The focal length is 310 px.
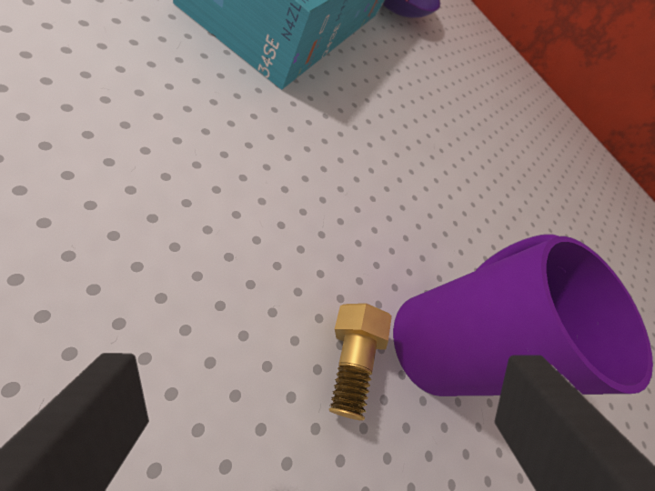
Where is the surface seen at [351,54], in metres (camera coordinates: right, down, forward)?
(0.026, -0.207, 0.338)

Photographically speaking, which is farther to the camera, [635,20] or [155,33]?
[635,20]

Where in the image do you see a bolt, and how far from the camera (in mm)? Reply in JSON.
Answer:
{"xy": [357, 355], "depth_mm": 171}

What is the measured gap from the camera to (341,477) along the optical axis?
16.6cm

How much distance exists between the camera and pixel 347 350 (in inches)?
6.91

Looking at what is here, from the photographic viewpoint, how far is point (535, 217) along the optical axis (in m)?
0.359

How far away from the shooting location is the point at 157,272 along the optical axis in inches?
6.66

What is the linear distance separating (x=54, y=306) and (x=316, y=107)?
0.764 feet

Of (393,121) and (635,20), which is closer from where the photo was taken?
(393,121)

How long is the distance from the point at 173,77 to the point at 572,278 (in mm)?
288

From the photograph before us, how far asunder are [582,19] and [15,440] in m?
0.820

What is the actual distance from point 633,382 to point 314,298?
0.512ft

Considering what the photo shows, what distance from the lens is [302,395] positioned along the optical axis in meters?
0.174

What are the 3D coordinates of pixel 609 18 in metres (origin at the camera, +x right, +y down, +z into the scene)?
(0.473, -0.380, 0.523)

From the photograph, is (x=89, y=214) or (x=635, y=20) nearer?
(x=89, y=214)

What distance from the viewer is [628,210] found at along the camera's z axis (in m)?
0.486

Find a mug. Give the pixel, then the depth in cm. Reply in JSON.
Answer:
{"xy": [523, 318], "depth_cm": 13.5}

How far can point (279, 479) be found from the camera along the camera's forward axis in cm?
15.4

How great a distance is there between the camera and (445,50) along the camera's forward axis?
0.444 m
